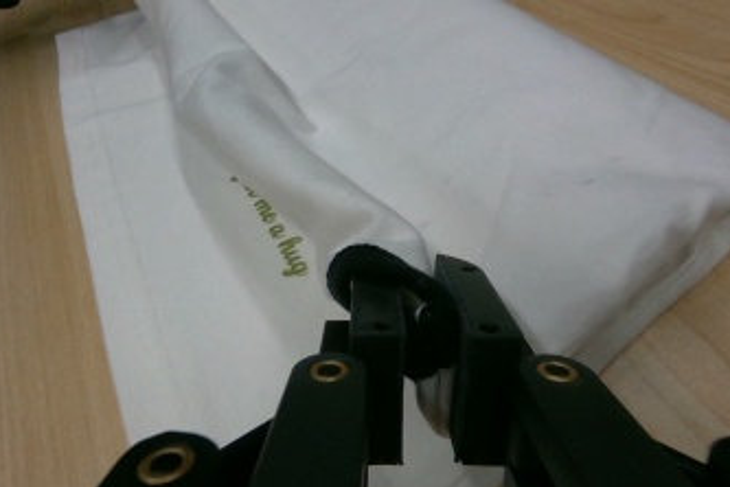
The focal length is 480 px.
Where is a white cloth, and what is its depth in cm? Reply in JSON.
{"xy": [389, 123], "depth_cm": 18.5}
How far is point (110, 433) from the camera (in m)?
0.14
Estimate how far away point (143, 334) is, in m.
0.16
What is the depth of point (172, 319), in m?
0.17
